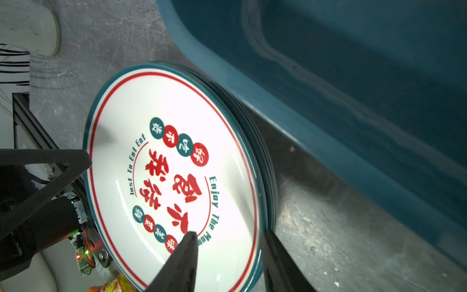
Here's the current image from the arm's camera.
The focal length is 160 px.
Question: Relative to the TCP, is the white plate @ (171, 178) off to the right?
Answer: No

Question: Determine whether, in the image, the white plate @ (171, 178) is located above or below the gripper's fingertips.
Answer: Above

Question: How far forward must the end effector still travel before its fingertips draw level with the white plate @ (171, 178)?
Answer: About 59 mm

